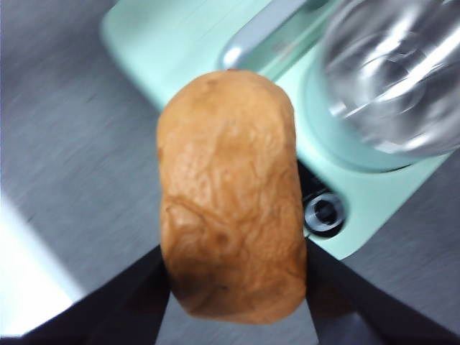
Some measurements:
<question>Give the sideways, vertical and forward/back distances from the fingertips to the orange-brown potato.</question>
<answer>Left: 0.3 cm, up: 3.2 cm and back: 1.8 cm</answer>
